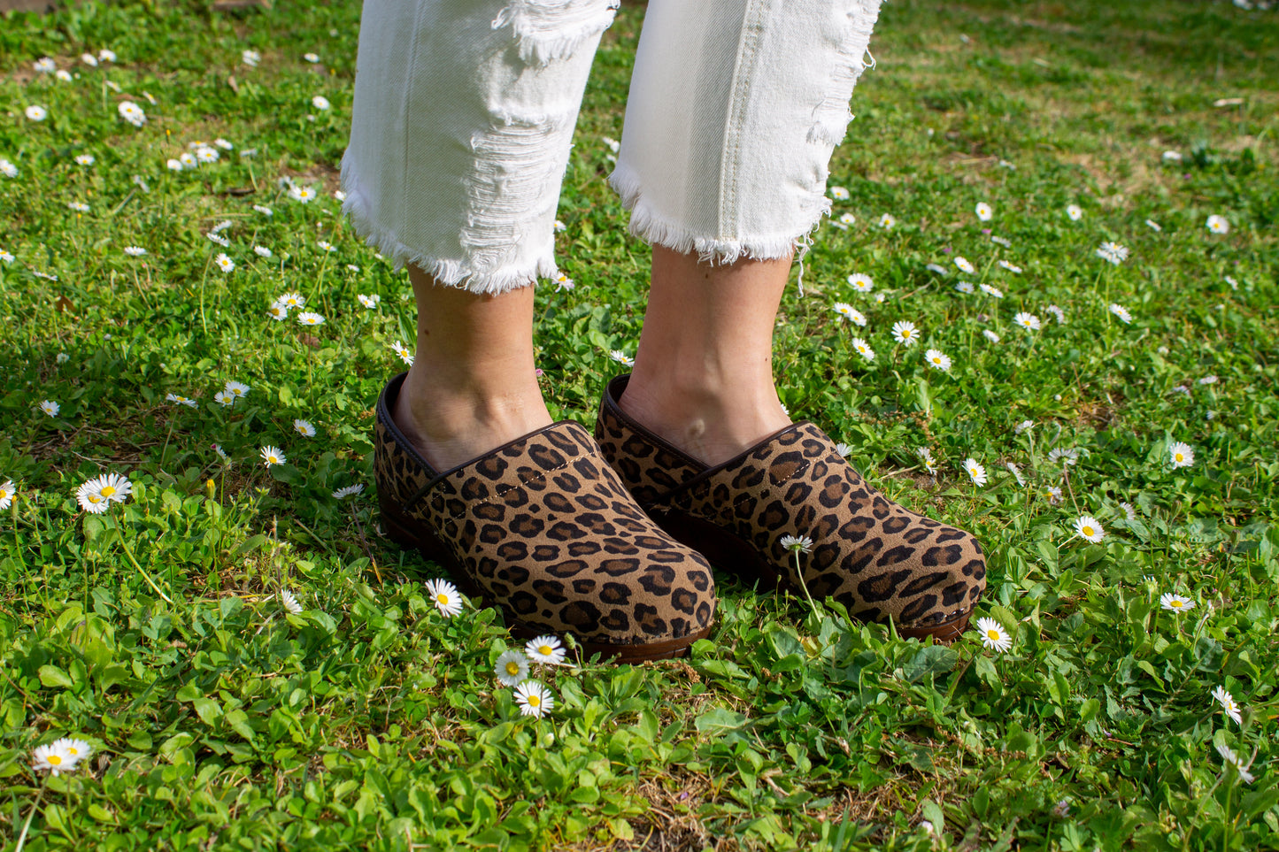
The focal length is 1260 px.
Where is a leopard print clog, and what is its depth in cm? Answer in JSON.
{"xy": [802, 507], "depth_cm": 69.0}
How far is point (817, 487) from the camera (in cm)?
69.4
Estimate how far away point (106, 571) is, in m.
0.673
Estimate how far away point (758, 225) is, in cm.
65.4
